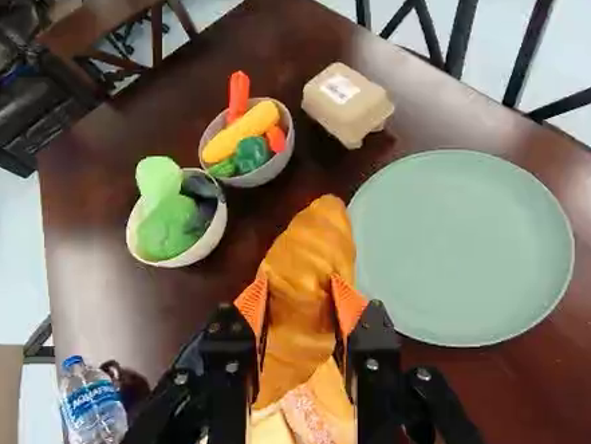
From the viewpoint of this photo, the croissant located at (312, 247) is 19.3 centimetres away.
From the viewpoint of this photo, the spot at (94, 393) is 40.8 centimetres away.
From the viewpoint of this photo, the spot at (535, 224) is 36.5 centimetres away.
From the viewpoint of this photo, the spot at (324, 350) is 18.4 centimetres away.
